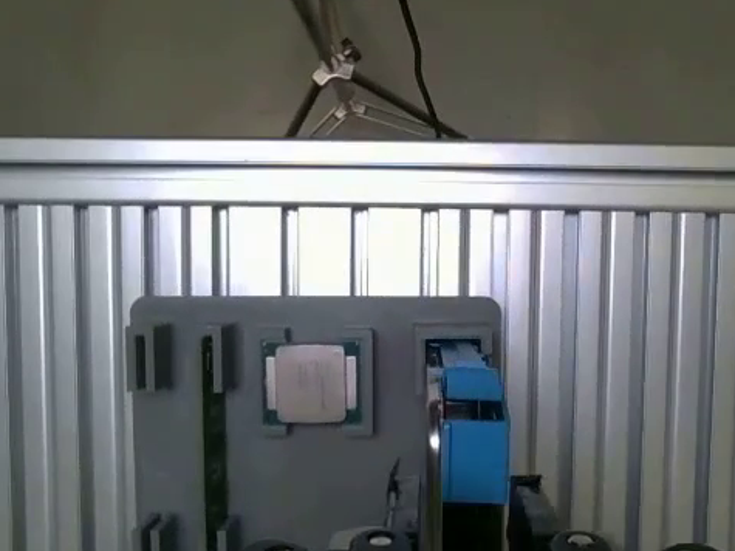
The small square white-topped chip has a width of 1.5 inches.
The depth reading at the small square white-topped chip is 12.9 inches.
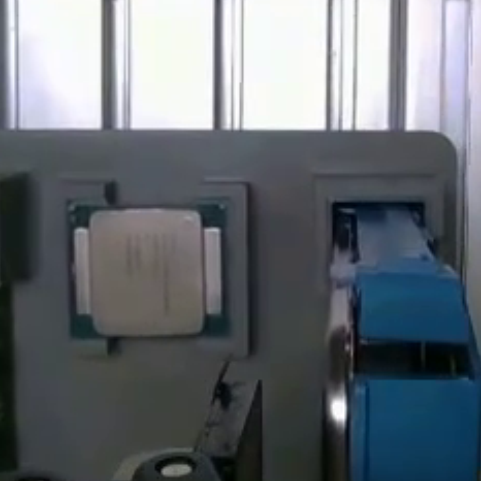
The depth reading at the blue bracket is 5.1 inches.
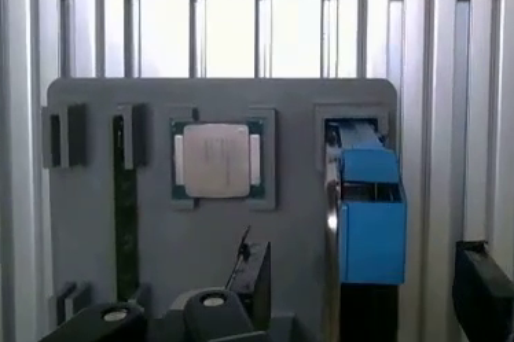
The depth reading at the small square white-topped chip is 12.1 inches.
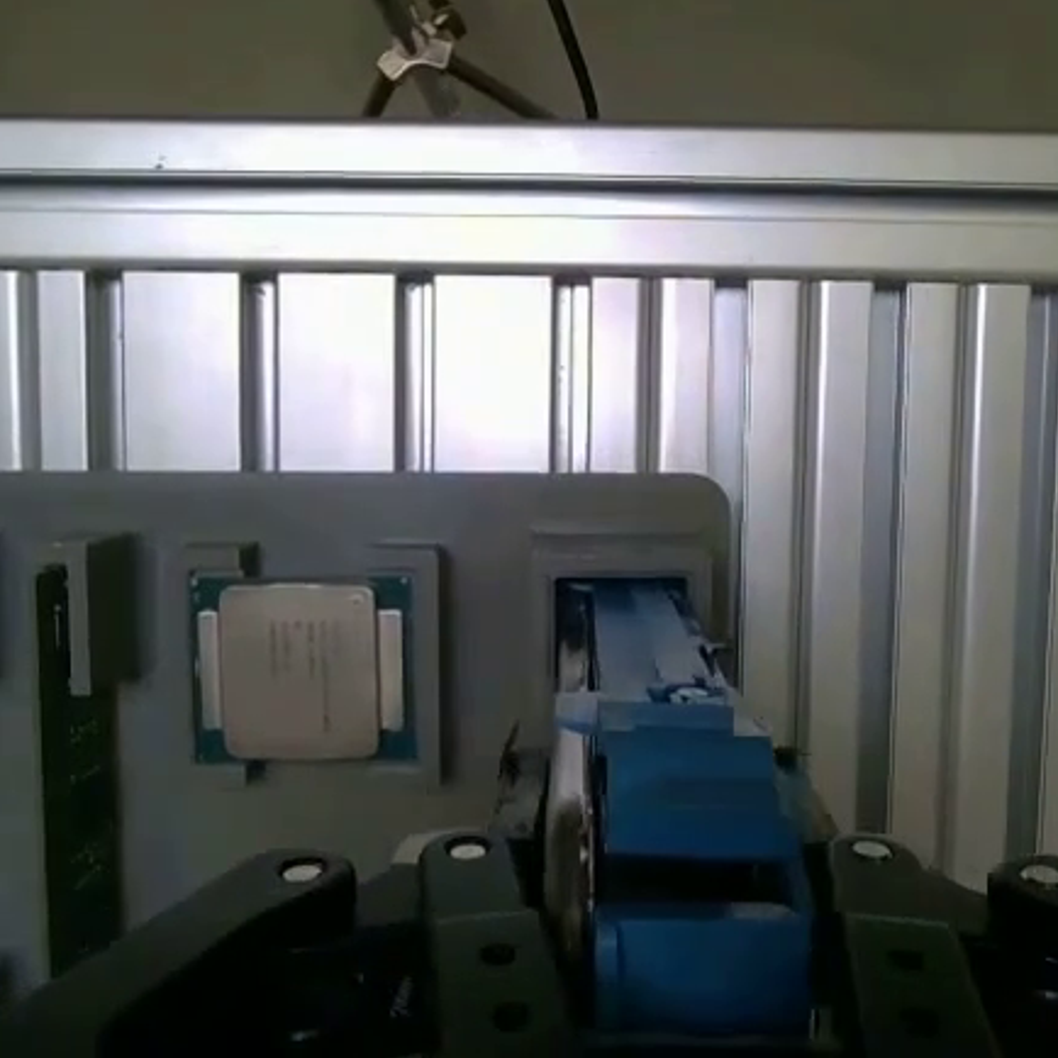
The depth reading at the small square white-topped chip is 8.9 inches.
